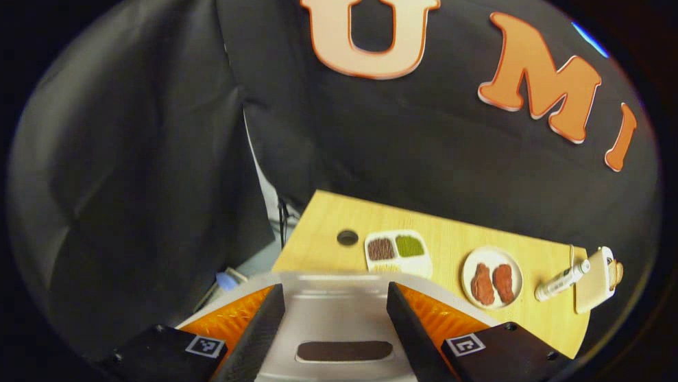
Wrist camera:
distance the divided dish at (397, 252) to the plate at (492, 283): 28.8 centimetres
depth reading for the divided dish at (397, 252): 49.4 centimetres
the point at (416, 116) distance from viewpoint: 49.5 centimetres
